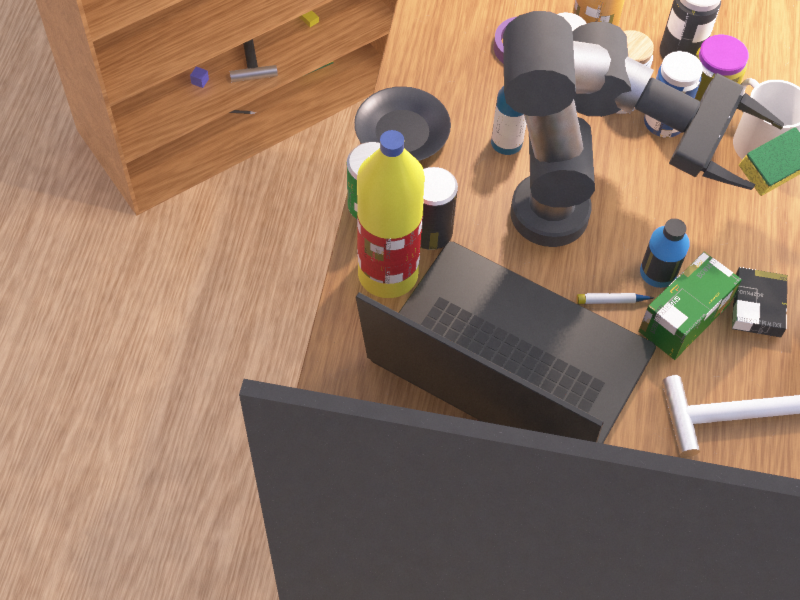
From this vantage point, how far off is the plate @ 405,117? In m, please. About 1.95 m.
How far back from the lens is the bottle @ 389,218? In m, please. About 1.61 m.
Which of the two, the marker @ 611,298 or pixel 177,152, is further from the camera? Pixel 177,152.
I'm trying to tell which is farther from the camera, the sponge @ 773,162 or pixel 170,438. Pixel 170,438.
